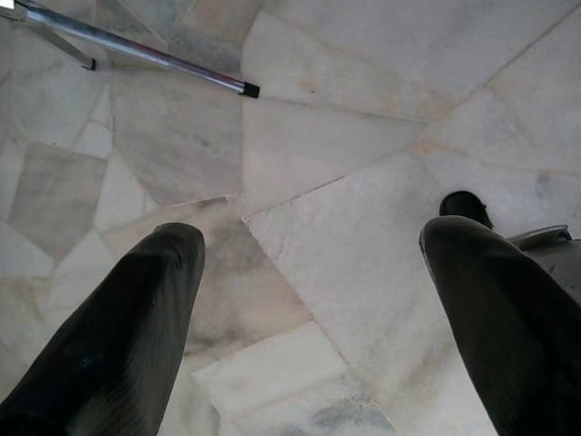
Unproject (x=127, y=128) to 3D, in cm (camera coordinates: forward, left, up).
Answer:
(77.2, 35.1, 19.0)

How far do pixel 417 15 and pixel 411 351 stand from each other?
0.554 metres

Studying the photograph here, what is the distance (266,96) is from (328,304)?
392 millimetres

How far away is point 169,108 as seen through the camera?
0.733 m

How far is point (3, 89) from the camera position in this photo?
0.890 metres

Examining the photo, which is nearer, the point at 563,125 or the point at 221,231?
the point at 563,125

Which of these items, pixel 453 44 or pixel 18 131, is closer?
pixel 453 44

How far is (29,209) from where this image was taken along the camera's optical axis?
0.893 m

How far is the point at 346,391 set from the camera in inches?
26.48

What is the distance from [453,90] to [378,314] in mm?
390

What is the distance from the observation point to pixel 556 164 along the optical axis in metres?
0.557

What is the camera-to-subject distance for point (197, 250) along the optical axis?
0.099 meters

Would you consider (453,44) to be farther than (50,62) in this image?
No

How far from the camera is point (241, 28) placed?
0.674m

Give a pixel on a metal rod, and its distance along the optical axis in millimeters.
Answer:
(136,51), 545 millimeters

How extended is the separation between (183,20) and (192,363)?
686 mm

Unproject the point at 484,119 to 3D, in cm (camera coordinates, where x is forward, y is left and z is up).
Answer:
(57.9, -29.6, 15.7)

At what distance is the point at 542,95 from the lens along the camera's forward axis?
55.7 centimetres
